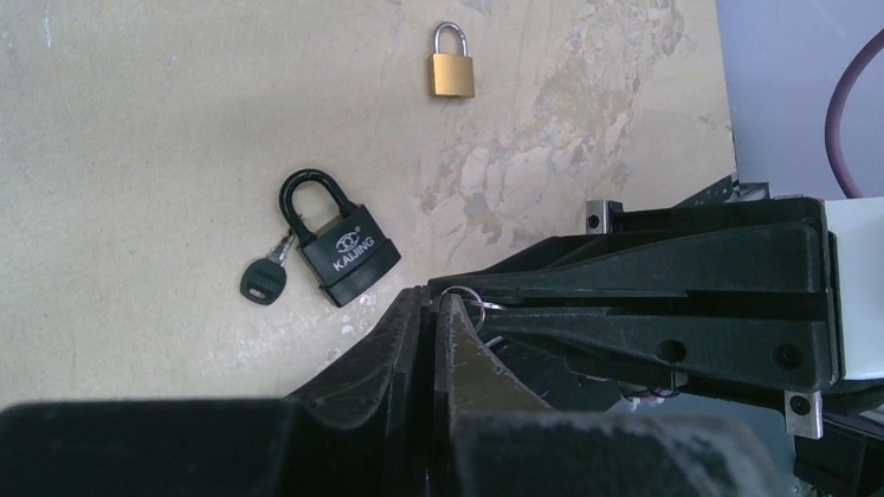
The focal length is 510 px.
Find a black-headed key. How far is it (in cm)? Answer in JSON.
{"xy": [256, 281], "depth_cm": 32.1}
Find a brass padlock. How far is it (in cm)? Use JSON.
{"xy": [452, 62], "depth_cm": 38.6}
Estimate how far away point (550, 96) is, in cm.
46.0
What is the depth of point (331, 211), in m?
0.351
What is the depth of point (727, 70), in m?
0.661
